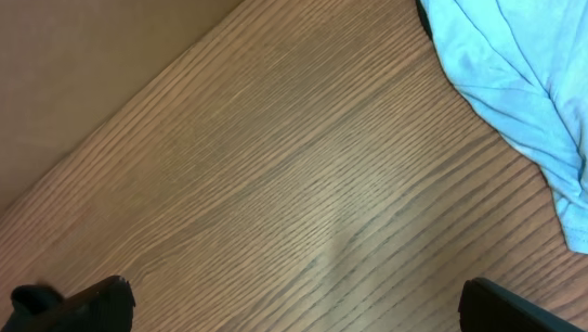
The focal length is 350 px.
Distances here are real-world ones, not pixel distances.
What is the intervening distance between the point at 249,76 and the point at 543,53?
0.248m

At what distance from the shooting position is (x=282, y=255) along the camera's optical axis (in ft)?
1.018

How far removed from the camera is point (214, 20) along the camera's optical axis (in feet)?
1.207

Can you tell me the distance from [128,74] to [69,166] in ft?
0.431

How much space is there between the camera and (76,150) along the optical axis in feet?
1.305

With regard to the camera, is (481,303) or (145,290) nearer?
(481,303)

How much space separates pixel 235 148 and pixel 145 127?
11.1 centimetres

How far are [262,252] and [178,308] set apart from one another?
10.0cm

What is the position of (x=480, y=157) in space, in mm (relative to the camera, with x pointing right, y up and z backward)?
(149, 6, -278)

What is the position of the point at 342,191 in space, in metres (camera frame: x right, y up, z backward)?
(0.042, -0.022, -0.305)

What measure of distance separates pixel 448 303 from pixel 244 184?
198 millimetres

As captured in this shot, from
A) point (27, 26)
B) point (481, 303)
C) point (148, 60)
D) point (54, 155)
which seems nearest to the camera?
point (481, 303)

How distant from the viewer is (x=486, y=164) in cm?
27.6

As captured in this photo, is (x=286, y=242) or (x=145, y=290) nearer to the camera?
(x=286, y=242)

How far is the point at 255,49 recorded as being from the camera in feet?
1.161

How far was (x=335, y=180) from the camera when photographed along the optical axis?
30.8 cm

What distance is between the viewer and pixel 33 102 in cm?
32.1

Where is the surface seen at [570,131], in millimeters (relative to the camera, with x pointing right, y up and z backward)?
(196, 24, -246)

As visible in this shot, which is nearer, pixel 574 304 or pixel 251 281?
pixel 574 304

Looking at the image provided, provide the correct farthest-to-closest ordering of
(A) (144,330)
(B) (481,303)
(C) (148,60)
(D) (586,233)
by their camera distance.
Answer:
(C) (148,60), (A) (144,330), (D) (586,233), (B) (481,303)

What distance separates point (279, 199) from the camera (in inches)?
12.59

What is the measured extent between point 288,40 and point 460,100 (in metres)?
0.168

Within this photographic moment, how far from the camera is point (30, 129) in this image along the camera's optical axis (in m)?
0.344
